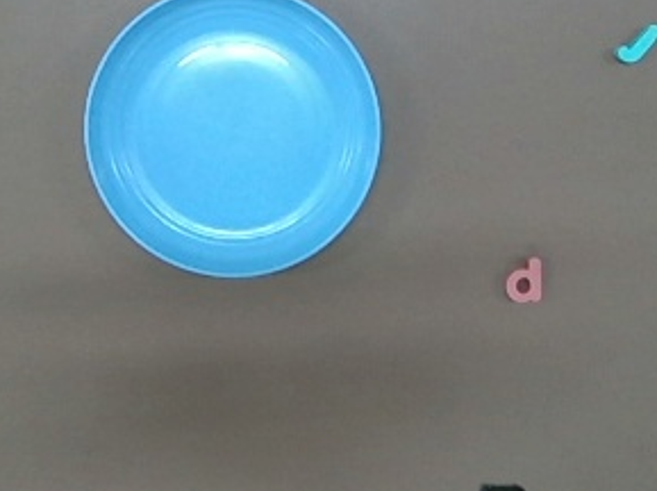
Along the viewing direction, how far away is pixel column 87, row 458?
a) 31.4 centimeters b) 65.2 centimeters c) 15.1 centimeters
b) 65.2 centimeters

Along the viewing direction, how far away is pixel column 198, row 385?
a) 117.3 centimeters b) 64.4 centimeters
b) 64.4 centimeters

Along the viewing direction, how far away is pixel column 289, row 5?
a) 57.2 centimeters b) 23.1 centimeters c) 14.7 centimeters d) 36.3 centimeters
a) 57.2 centimeters

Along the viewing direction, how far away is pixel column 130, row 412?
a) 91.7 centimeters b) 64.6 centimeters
b) 64.6 centimeters

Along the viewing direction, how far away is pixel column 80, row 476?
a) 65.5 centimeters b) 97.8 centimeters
a) 65.5 centimeters

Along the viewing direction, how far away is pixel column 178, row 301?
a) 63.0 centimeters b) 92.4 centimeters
a) 63.0 centimeters

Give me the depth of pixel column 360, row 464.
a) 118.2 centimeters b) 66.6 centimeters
b) 66.6 centimeters

